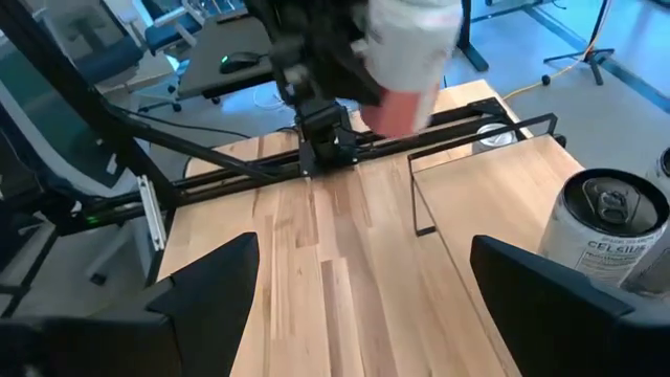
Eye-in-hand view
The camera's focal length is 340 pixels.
From the wrist camera's view, on which side of the gripper, right or left, could another object sit without sharing the white can near (608, 219)'s side?
A: right B: left
Answer:
B: left
Poking the silver can near (647, 281) so it moves away from the image's vertical centre line: right or left side?
A: left B: right
Answer:
A: left
If this photo were flipped top-to-bottom, on which side would the silver can near (647, 281) appear, left or right?
A: left B: right
Answer:
B: right
From the wrist camera's view, on which side of the gripper, left or right, could another object sit while sharing the white can near (608, 219)'s side?
A: left B: right
Answer:
B: right
